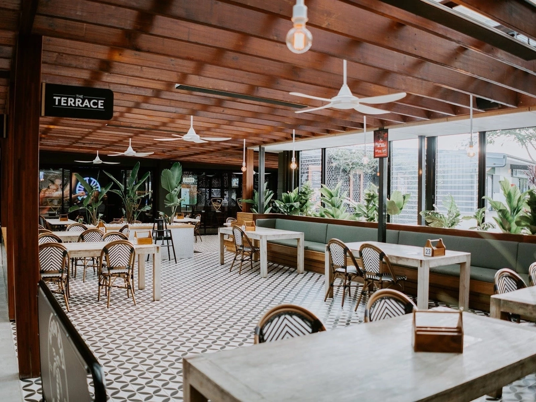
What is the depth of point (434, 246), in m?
5.746
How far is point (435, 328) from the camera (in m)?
2.256
